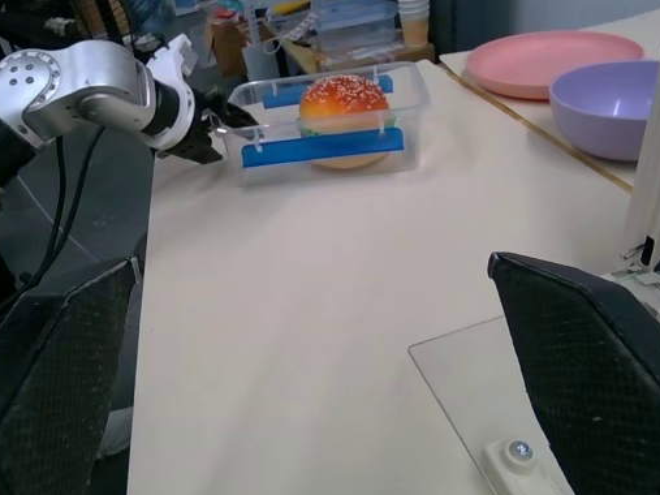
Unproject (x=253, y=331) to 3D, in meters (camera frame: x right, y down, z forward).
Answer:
(-0.052, 0.056, 0.343)

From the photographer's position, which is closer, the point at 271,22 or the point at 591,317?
the point at 591,317

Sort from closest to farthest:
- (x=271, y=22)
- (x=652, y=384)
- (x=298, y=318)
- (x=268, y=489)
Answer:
(x=652, y=384) → (x=268, y=489) → (x=298, y=318) → (x=271, y=22)

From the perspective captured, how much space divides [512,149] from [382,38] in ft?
2.974

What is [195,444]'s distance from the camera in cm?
28.0

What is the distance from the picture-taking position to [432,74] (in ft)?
2.206

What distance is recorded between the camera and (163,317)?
0.364 m

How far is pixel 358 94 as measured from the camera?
47.6 centimetres

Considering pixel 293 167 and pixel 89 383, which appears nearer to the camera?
pixel 89 383

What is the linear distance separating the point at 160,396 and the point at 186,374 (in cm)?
2.1

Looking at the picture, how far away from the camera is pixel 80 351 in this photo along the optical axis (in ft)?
0.237

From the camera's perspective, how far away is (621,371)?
69mm

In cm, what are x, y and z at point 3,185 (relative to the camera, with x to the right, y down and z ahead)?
(-25.7, -4.9, 38.3)

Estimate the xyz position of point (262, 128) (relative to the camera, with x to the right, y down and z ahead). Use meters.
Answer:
(-0.062, -0.108, 0.458)

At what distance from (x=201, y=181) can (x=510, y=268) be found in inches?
18.23

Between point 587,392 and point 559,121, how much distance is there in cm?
43.8

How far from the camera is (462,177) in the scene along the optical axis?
464 mm

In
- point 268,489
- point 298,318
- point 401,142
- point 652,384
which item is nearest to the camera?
point 652,384

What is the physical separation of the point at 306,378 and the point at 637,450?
252 millimetres

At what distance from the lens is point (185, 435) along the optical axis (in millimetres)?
285

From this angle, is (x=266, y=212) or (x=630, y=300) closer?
(x=630, y=300)

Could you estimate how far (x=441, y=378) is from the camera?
29.2 centimetres
